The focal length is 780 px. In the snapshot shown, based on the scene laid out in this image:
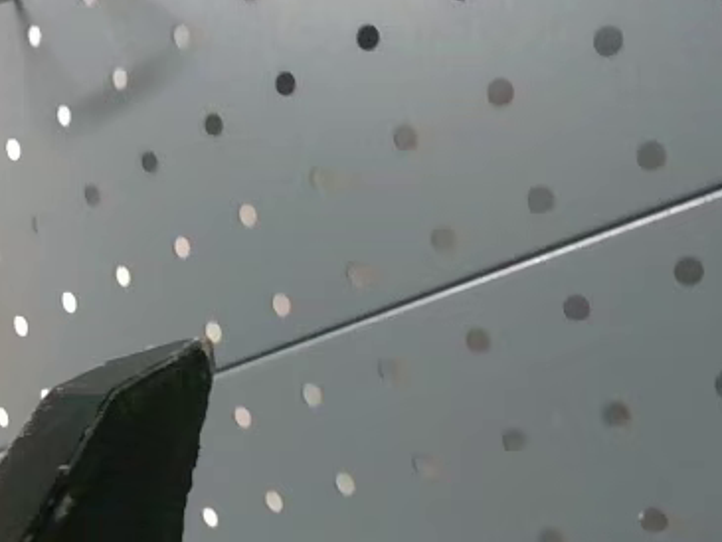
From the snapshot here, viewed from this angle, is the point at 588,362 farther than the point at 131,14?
No

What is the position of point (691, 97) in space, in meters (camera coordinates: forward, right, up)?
(0.162, 0.070, 0.037)

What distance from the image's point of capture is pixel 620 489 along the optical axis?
18.1cm

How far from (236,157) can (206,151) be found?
0.01 m

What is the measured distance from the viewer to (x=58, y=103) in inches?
10.15

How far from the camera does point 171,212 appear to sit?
0.24 metres

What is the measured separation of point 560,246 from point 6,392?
8.59 inches

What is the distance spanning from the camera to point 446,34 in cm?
18.8

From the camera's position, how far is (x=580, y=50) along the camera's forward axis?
0.17 meters

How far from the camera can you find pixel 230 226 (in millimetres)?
230

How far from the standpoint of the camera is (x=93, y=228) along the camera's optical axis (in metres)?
0.26

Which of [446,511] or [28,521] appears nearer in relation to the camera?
[28,521]

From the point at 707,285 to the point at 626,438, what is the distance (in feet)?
0.14

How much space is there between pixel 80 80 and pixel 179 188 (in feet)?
0.17

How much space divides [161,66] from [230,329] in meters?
0.08

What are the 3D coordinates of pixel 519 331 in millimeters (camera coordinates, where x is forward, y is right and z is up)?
(189, 39, -15)

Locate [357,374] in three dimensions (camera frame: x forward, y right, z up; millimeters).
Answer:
(216, -1, -29)

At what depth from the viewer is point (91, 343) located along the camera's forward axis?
26.8 cm

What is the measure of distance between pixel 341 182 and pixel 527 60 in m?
0.06

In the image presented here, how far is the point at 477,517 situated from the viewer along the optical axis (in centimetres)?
20.2

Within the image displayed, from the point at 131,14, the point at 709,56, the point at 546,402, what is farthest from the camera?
the point at 131,14

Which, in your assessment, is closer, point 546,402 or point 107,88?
point 546,402

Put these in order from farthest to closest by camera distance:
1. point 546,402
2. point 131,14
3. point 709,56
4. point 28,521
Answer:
point 131,14, point 546,402, point 709,56, point 28,521
